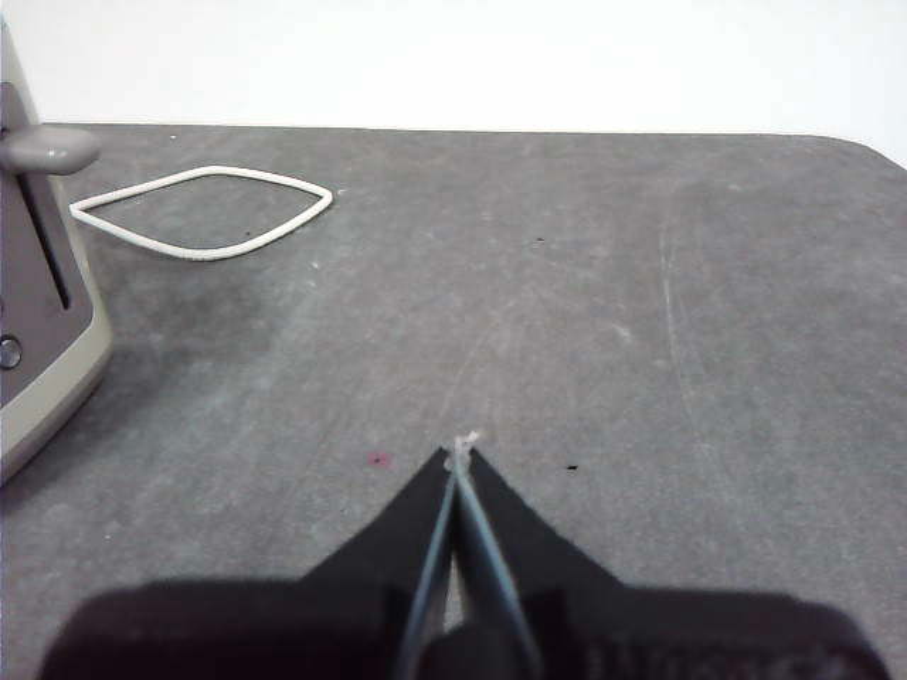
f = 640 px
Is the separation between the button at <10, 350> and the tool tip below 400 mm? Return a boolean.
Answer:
True
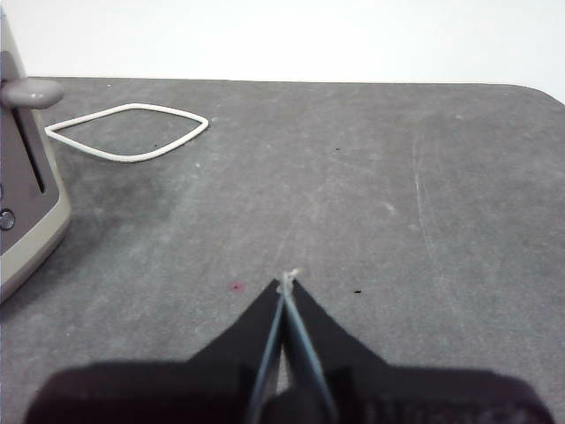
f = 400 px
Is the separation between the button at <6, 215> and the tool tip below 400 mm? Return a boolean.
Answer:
True
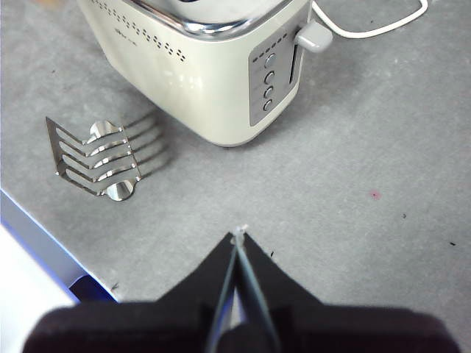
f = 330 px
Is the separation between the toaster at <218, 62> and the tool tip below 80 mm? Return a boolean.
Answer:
False
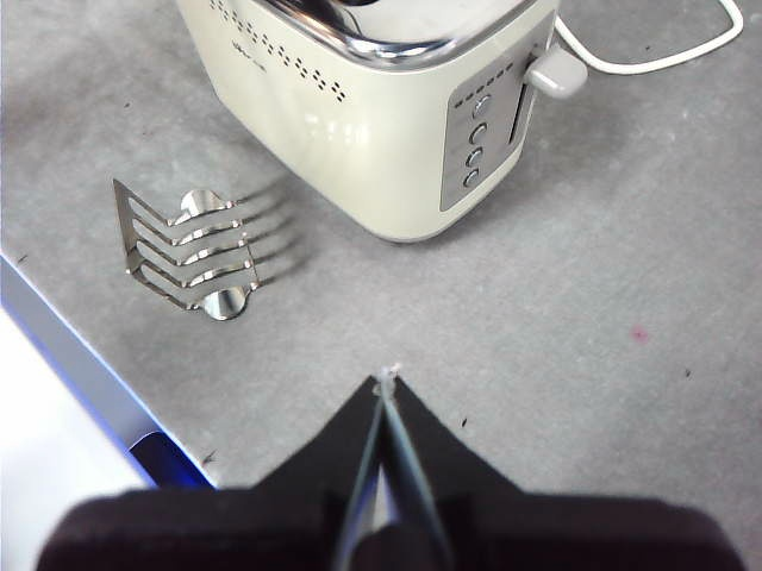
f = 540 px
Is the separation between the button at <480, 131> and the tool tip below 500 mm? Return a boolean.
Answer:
True
